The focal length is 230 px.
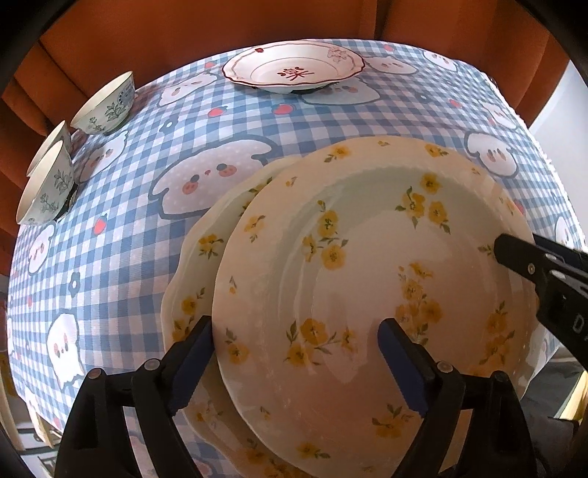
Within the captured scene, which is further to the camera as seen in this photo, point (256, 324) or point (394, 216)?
point (394, 216)

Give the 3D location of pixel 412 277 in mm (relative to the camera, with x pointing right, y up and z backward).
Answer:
(68, -12, -121)

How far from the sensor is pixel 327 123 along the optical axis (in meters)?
0.194

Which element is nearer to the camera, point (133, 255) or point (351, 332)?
point (351, 332)

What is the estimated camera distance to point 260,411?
8.8cm

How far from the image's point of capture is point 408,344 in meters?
0.084

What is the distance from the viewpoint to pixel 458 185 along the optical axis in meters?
0.106

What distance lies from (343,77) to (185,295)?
244 millimetres

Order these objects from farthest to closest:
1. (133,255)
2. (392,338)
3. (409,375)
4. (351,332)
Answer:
(133,255) > (351,332) > (392,338) > (409,375)

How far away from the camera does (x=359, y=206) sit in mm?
124

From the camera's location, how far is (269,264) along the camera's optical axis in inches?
4.31

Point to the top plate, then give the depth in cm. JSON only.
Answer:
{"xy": [367, 257], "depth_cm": 12.5}

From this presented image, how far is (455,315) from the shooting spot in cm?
11.0

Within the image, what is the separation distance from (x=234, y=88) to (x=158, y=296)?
268mm

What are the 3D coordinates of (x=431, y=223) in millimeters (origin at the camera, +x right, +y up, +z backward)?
(85, 21, -123)

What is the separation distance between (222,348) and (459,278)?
14.1 centimetres

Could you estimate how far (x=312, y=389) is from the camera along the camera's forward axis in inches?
4.01

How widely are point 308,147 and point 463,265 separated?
6.10 inches

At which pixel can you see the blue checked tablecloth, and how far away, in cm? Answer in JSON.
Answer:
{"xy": [128, 257], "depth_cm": 15.7}
